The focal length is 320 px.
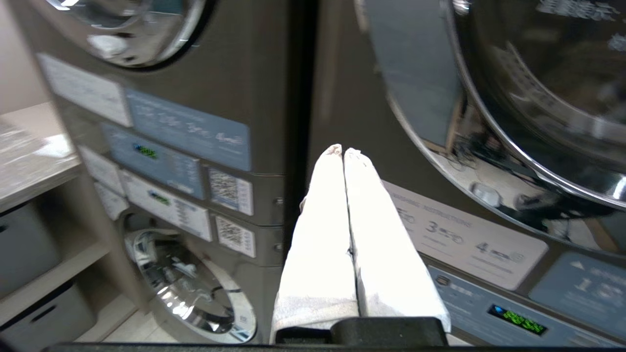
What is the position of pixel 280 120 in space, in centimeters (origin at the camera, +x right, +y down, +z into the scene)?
(-5.0, -9.4, 50.2)

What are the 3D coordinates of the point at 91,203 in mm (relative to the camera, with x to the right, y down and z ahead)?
(-750, 81, 1079)

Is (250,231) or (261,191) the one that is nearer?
(261,191)

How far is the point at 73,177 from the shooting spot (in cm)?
99.2

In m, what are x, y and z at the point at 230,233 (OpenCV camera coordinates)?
(-0.184, 0.120, 0.716)

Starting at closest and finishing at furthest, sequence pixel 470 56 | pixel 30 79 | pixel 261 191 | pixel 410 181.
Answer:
pixel 470 56
pixel 410 181
pixel 261 191
pixel 30 79

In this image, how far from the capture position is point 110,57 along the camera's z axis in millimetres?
552

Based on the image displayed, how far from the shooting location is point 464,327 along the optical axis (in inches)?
19.28

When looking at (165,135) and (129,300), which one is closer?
(165,135)

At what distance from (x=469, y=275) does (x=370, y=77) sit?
0.967 ft

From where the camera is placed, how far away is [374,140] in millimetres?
402

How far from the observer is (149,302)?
139.4cm

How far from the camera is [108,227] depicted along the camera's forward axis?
3.699ft

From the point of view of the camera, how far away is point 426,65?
0.335m

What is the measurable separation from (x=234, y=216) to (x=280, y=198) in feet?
0.414

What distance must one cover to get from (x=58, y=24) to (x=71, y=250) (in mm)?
978

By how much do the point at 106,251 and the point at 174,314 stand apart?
382mm

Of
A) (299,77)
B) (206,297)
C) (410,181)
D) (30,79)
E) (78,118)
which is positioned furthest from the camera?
(30,79)

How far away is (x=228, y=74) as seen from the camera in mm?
470

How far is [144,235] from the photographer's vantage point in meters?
1.001

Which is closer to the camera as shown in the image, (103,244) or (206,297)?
(206,297)

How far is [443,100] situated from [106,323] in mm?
1687

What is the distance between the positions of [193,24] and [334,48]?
215mm
